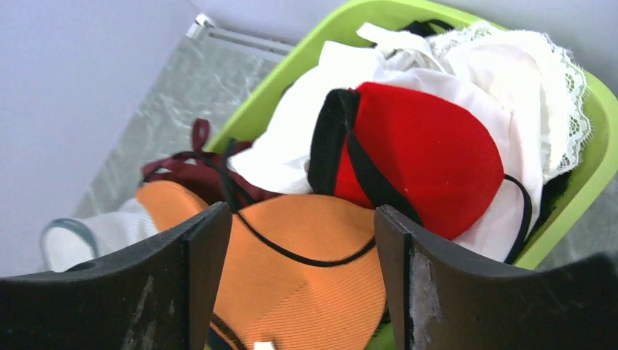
do i go right to grab the green basket seen at (591,181)?
[1] Yes
[2] No
Answer: [1] Yes
The green basket seen at (591,181) — how far ahead of the fingertips along the approach axis?
[1] 6.7 cm
[2] 3.5 cm
[3] 1.8 cm
Answer: [2] 3.5 cm
